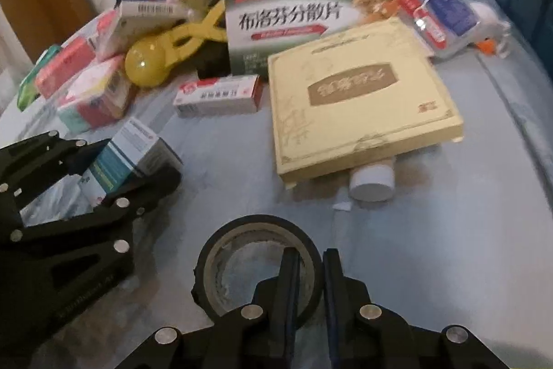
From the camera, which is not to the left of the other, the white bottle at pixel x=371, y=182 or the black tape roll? the white bottle
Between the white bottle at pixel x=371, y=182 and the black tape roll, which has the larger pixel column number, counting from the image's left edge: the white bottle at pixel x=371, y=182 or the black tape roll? the white bottle
